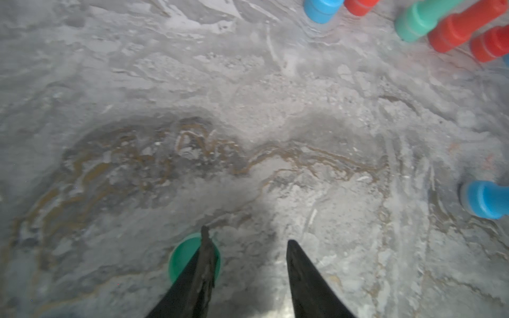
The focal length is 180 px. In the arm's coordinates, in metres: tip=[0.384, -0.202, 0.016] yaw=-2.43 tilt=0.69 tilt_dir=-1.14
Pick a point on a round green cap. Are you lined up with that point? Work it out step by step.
Round green cap: at (183, 255)
Spot straight below the gripper: (248, 246)
Gap right in the picture ≈ -0.035 m
Gap up in the picture ≈ -0.002 m
Picture right, in the arm's axes = (cos(yaw), sin(yaw)) = (cos(-2.43), sin(-2.43)) = (-0.757, -0.653)
Picture up, in the arm's axes = (-sin(yaw), cos(yaw)) = (0.653, -0.757)
Move = gap right × picture right + gap up × picture up = -0.035 × (-0.757, -0.653) + (-0.002) × (0.653, -0.757) = (0.025, 0.024) m
Goal = tip + move = (0.384, -0.202) + (0.025, 0.024) = (0.409, -0.178) m
Distance to move = √(0.025² + 0.024²) = 0.035 m
Lined up (within 0.02 m)? 0.035 ≥ 0.02, so no
